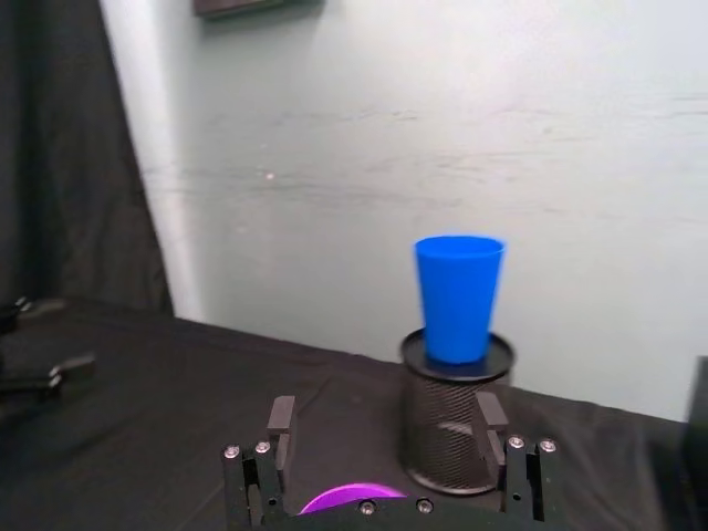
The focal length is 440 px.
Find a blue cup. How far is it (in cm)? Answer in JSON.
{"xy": [458, 266], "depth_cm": 28.0}
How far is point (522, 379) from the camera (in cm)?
75.6
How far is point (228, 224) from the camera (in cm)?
94.5
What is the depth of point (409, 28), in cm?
67.2
